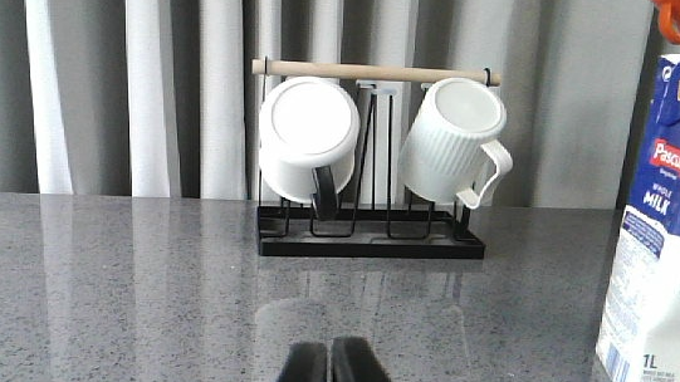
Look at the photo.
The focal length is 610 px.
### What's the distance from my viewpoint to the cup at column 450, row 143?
Approx. 55.3 cm.

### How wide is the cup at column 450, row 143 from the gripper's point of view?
Approx. 9.8 cm.

